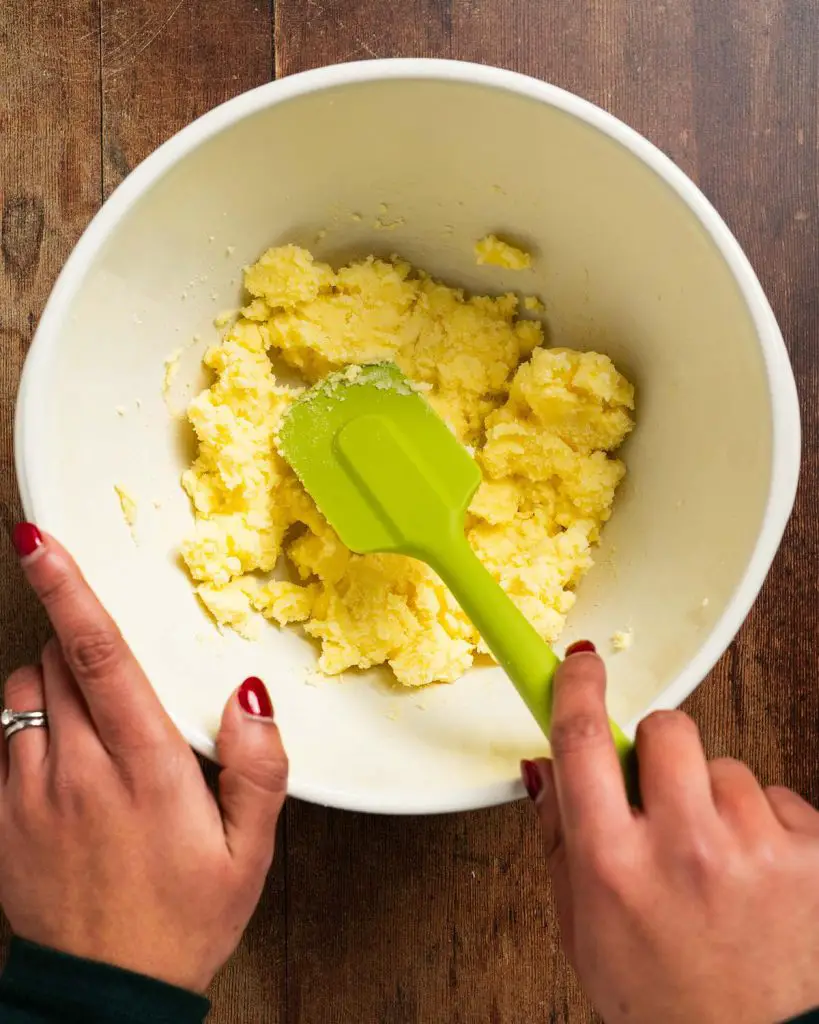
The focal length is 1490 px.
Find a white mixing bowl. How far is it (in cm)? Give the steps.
Pixel: (440, 208)
Opposite edges: (35, 343), (796, 441)
Apparent size = sqrt((796 - 35)^2 + (441 - 343)^2) = 767 px
Physical size: about 25.8 cm
Depth = focal length * physical size / apparent size = 1490 * 25.8 / 767 = 50.1 cm
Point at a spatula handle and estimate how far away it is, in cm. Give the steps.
Pixel: (511, 637)
Opposite edges: (441, 545), (632, 788)
Apparent size = sqrt((632 - 441)^2 + (788 - 545)^2) = 309 px
Physical size: about 10.0 cm
Depth = focal length * physical size / apparent size = 1490 * 10.0 / 309 = 48.2 cm
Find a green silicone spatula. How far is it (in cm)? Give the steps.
Pixel: (411, 504)
Opposite edges: (318, 384), (629, 777)
Apparent size = sqrt((629 - 318)^2 + (777 - 384)^2) = 501 px
Physical size: about 17.5 cm
Depth = focal length * physical size / apparent size = 1490 * 17.5 / 501 = 52.0 cm
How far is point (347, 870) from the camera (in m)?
0.560
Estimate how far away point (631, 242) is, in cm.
50.8
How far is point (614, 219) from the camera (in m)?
0.506
